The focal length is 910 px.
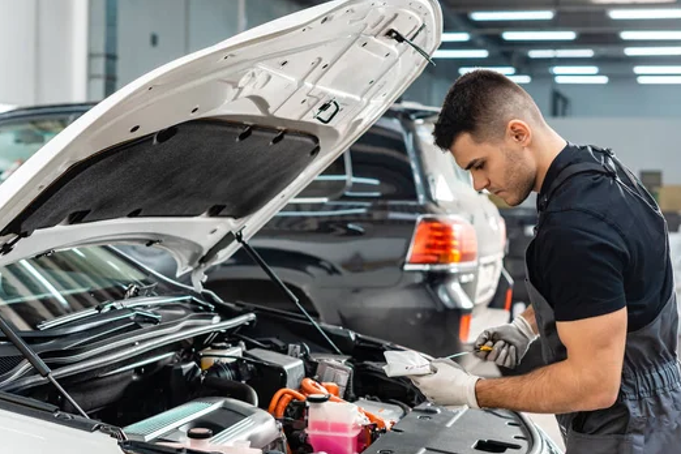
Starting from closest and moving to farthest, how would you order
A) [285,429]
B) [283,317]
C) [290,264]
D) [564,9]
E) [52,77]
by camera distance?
[285,429] → [283,317] → [290,264] → [52,77] → [564,9]

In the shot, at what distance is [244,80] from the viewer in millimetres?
2148

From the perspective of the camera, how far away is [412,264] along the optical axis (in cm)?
487

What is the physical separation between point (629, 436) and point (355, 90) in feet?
3.87

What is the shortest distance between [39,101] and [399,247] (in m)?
6.80

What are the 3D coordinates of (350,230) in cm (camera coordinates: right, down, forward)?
(5, 2, 506)

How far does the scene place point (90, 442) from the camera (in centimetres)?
181

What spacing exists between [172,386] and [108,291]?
46 cm

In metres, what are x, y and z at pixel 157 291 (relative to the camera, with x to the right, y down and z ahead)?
(-0.63, 0.22, 3.13)

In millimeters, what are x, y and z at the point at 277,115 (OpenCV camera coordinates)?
(-175, -307, 2518)

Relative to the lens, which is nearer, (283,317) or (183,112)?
(183,112)

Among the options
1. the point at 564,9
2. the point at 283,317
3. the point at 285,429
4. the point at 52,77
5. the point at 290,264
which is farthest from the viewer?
the point at 564,9

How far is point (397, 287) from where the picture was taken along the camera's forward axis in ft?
16.0

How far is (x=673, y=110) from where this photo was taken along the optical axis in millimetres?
15464

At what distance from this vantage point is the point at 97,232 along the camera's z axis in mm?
2556

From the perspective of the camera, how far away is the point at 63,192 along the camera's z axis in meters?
2.08

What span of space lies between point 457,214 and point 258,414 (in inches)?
106

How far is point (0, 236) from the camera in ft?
6.61

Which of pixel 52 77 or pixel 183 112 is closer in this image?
pixel 183 112

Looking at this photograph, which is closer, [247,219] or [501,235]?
[247,219]

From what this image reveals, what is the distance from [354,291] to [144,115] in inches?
121

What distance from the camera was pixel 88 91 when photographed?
35.5 ft

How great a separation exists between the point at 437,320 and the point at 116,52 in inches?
309
